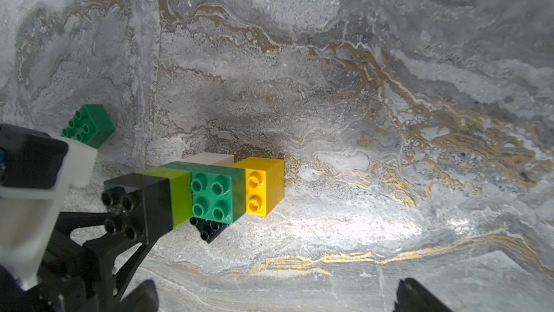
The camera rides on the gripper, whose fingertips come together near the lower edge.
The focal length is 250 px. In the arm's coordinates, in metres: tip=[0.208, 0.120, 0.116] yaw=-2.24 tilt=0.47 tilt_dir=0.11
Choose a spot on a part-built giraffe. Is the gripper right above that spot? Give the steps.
Part-built giraffe: at (215, 189)
Going straight down, the gripper lands at: (329, 203)
Offset right in the image ≈ -0.066 m
Offset up in the image ≈ 0.019 m
Image right, in the arm's axes = (cos(yaw), sin(yaw)) = (cos(-2.24), sin(-2.24)) = (-0.620, -0.784)
Image up, in the arm's axes = (-sin(yaw), cos(yaw)) = (0.784, -0.620)
Move = offset right · image right + offset up · image up = -0.066 · (-0.620, -0.784) + 0.019 · (0.784, -0.620) = (0.056, 0.040) m
Target = tip + move = (0.208, 0.120) + (0.056, 0.040) = (0.264, 0.160) m
Distance to move = √(0.056² + 0.040²) = 0.069 m
Lined up (within 0.02 m)? 0.069 ≥ 0.02, so no
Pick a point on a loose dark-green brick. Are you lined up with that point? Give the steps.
Loose dark-green brick: at (86, 124)
Going straight down, the gripper lands at: (329, 203)
Offset right in the image ≈ -0.246 m
Offset up in the image ≈ 0.056 m
Image right, in the arm's axes = (cos(yaw), sin(yaw)) = (cos(-2.24), sin(-2.24)) = (-0.620, -0.784)
Image up, in the arm's axes = (-sin(yaw), cos(yaw)) = (0.784, -0.620)
Move = offset right · image right + offset up · image up = -0.246 · (-0.620, -0.784) + 0.056 · (0.784, -0.620) = (0.196, 0.158) m
Target = tip + move = (0.208, 0.120) + (0.196, 0.158) = (0.404, 0.278) m
Distance to move = √(0.196² + 0.158²) = 0.252 m
Lined up (within 0.02 m)? 0.252 ≥ 0.02, so no
